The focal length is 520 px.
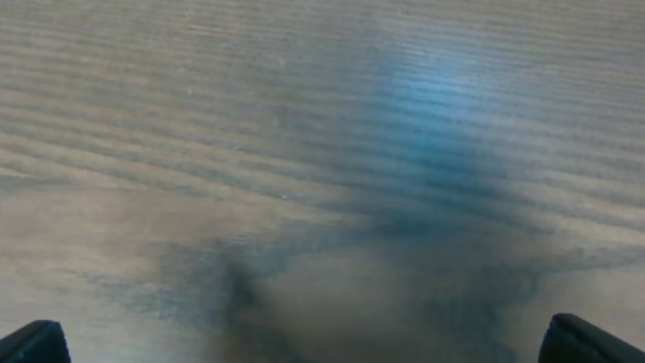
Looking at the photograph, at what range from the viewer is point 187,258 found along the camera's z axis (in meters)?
0.188

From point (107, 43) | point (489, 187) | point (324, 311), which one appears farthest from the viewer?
point (107, 43)

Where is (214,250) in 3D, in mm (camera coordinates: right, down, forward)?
(-40, 25, 189)

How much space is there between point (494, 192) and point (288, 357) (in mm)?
98

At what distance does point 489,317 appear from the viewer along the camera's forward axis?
0.605 feet

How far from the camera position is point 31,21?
8.95 inches

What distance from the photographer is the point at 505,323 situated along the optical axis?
0.602 feet

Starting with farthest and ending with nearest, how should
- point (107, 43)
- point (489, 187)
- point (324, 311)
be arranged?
point (107, 43) → point (489, 187) → point (324, 311)

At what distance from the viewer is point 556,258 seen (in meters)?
0.194

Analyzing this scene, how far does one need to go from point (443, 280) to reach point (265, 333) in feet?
0.214

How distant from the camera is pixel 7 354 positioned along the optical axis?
0.080m

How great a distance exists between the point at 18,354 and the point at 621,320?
0.608 ft

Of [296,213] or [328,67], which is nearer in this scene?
[296,213]

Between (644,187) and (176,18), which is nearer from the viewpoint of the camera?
(644,187)

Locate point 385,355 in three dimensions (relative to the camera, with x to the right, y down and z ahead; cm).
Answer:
(2.1, 5.8, 17.8)

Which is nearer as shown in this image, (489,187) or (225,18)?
(489,187)

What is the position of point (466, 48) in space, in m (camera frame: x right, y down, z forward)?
(0.063, -0.058, 0.229)

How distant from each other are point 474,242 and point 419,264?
2.3 cm

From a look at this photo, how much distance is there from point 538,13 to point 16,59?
23.6cm

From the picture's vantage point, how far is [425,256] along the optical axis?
0.192m

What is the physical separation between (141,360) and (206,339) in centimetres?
2.3

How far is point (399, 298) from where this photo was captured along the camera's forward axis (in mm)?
185

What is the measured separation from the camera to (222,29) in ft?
0.751
